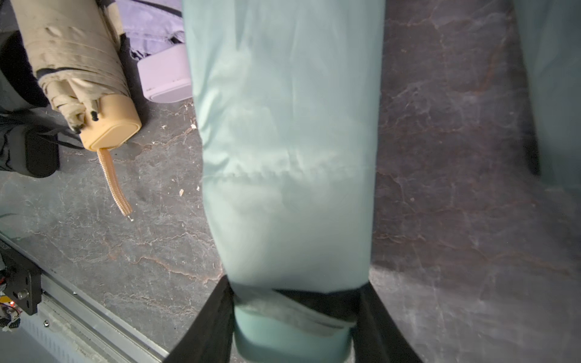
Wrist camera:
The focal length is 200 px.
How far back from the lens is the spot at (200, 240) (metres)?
0.176 m
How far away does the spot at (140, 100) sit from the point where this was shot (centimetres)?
18.3 cm
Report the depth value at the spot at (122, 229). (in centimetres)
21.2 cm
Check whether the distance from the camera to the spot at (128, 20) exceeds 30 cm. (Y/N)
N
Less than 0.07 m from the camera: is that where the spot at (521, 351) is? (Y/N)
N
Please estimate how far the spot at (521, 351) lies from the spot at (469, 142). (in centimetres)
10.8 cm
